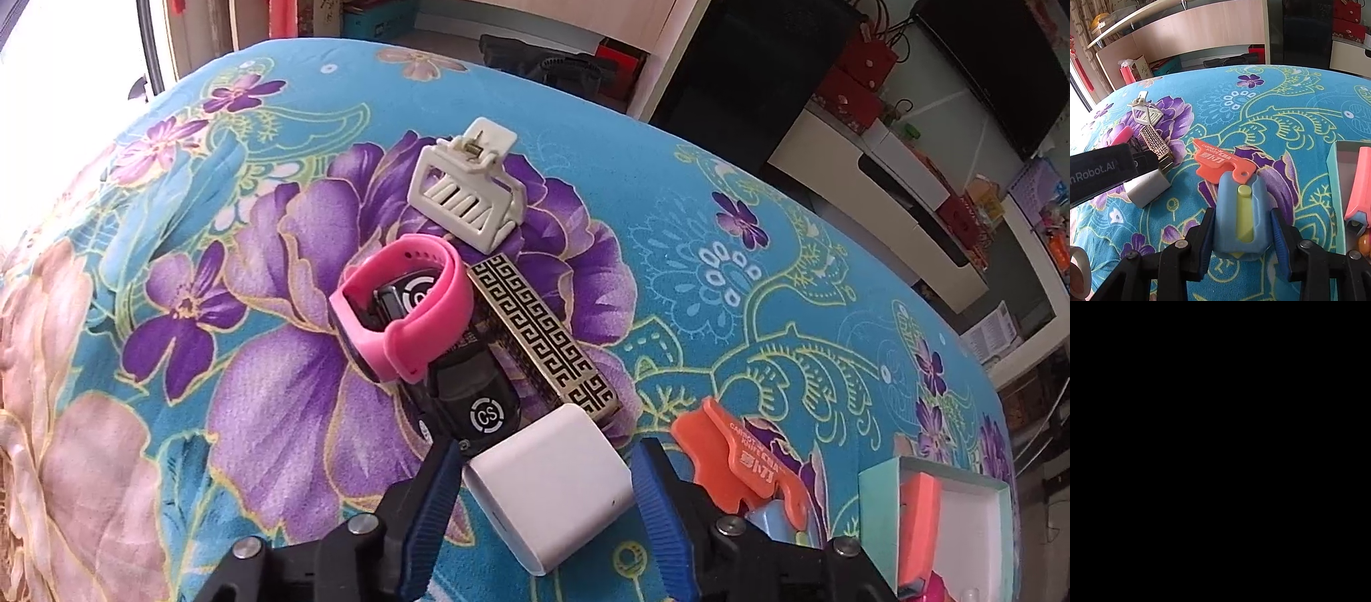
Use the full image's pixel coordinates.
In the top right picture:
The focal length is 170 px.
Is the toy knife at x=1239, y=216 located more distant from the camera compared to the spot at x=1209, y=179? No
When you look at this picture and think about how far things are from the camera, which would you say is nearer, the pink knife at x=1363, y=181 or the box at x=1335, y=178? The pink knife
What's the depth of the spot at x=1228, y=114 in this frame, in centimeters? 21.5 cm
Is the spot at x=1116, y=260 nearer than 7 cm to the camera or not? No
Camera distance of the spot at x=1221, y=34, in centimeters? 111.7 cm
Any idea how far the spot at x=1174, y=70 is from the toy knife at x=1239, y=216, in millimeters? 1707 mm
